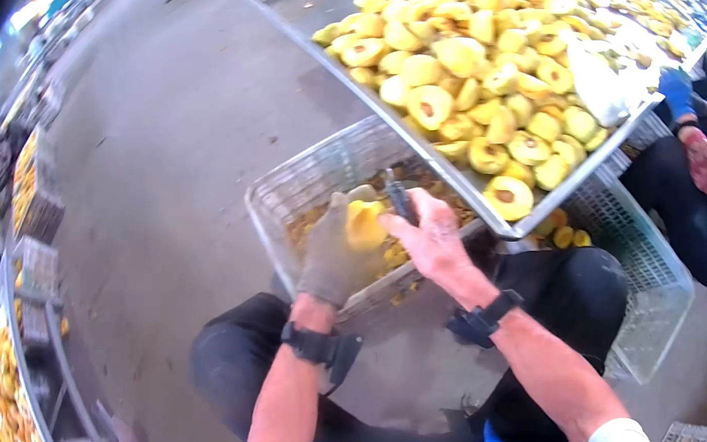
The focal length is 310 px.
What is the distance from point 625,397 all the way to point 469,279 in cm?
82.3

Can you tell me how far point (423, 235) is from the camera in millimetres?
357

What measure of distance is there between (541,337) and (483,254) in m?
0.603

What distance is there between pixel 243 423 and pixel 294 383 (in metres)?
0.103

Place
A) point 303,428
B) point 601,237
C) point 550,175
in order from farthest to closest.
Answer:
point 601,237 > point 550,175 > point 303,428

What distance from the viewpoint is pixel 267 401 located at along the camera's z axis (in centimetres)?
30.4

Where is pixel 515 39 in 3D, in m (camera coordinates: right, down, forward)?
(0.277, -0.358, 0.461)

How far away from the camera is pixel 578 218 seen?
31.13 inches

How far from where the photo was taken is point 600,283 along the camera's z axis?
30.5 centimetres

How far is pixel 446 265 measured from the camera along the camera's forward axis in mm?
331

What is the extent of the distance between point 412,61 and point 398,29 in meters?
0.084

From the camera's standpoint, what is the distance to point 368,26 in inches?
22.36

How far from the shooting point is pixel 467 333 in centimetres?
34.2

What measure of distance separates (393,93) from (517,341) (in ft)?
1.431

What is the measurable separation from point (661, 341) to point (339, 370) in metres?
0.777

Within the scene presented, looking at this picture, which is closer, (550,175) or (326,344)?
(326,344)

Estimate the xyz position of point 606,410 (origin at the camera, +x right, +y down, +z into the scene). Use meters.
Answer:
(0.253, 0.193, 0.197)

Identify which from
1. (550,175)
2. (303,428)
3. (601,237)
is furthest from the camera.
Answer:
(601,237)

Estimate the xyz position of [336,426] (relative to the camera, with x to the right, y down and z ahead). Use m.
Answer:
(-0.037, 0.282, 0.371)

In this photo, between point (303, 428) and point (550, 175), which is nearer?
point (303, 428)

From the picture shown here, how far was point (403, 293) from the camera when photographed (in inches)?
33.58

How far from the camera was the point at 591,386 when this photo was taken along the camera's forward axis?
22.2 centimetres
